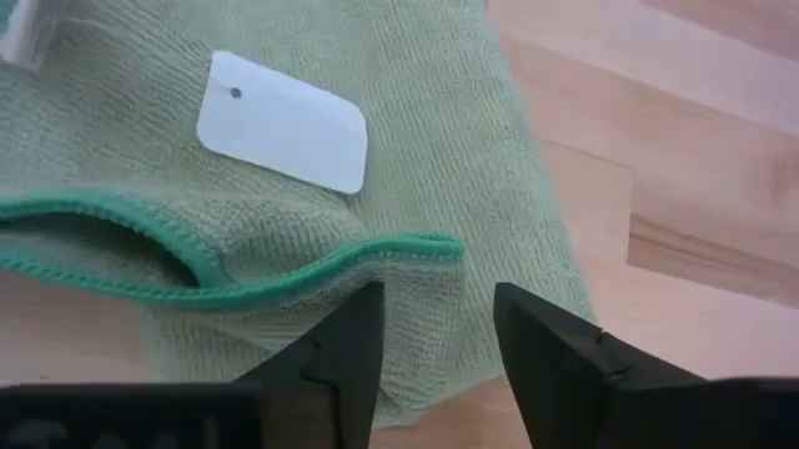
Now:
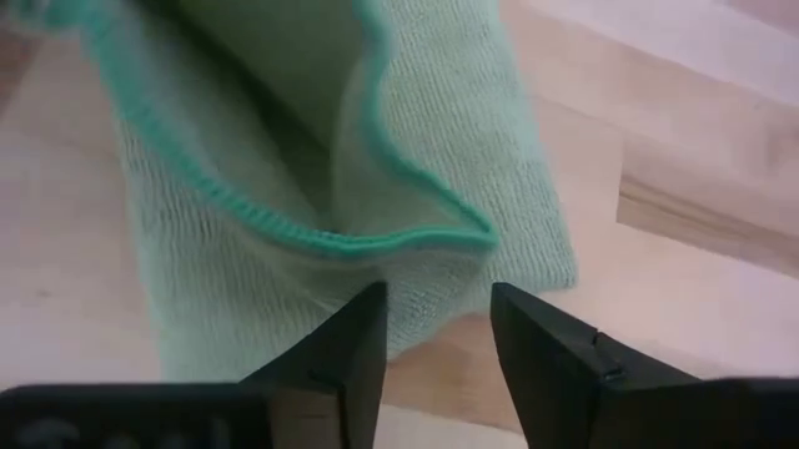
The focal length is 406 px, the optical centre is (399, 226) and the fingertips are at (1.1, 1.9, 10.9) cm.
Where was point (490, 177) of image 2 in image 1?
[508, 239]
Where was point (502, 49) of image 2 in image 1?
[513, 102]
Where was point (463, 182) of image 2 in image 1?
[481, 244]
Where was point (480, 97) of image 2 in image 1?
[493, 153]
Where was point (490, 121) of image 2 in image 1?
[505, 178]
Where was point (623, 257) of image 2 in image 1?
[637, 301]
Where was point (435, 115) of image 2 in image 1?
[448, 173]
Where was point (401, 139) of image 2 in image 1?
[413, 197]
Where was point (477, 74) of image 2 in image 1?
[489, 128]
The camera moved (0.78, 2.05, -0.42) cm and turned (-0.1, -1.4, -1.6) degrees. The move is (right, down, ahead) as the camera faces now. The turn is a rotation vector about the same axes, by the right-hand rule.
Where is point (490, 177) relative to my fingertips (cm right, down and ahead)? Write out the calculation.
In image 1: (508, 239)
Lens distortion: small
Corrected for the turn = (508, 239) rotated by (0.1, 1.4, 1.6) degrees = (518, 242)
Parallax in y = 242 − 177 = 65 px
Pixels from centre = 242 − 226 = 16 px
Depth = (focal length × move down − pixels from centre × move ahead) / parallax = (406 × 2.05 − 16 × (-0.42)) / 65 = (832.3 − (-6.72)) / 65 = 839.02 / 65 = 12.9 cm
Right of the camera = (x − centre x) × depth / focal length = (490 − 399) × 12.9 / 406 = 2.9 cm
Down from the camera = (y − centre y) × depth / focal length = (177 − 226) × 12.9 / 406 = -1.6 cm
Offset = (right, down, depth) − fingertips = (2.9, -1.6, 12.9) − (1.1, 1.9, 10.9) = (1.8, -3.5, 2.0) cm
Between the fingers? no
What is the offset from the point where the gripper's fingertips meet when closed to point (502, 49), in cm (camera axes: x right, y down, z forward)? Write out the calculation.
In image 1: (513, 102)
Lens distortion: small
Corrected for the turn = (513, 102) rotated by (0.1, 1.4, 1.6) degrees = (527, 104)
Parallax in y = 104 − 49 = 55 px
Pixels from centre = 104 − 226 = -122 px
Depth = (focal length × move down − pixels from centre × move ahead) / parallax = (406 × 2.05 − (-122) × (-0.42)) / 55 = (832.3 − 51.24) / 55 = 781.06 / 55 = 14.2 cm
Right of the camera = (x − centre x) × depth / focal length = (502 − 399) × 14.2 / 406 = 3.6 cm
Down from the camera = (y − centre y) × depth / focal length = (49 − 226) × 14.2 / 406 = -6.2 cm
Offset = (right, down, depth) − fingertips = (3.6, -6.2, 14.2) − (1.1, 1.9, 10.9) = (2.5, -8.1, 3.3) cm
Between the fingers? no
